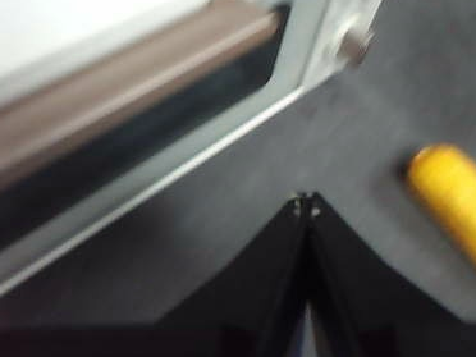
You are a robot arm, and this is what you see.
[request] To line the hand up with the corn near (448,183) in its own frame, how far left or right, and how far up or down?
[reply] 3.8 inches right, 5.0 inches down
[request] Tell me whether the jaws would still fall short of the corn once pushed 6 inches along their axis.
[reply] yes
